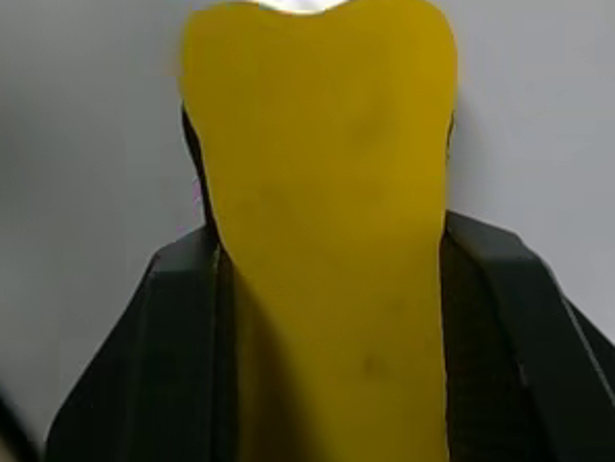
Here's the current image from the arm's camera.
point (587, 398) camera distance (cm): 7
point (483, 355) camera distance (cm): 8
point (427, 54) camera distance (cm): 9
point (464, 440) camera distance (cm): 8
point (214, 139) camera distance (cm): 9
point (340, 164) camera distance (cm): 9
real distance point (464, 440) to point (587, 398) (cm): 2
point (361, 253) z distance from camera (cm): 9
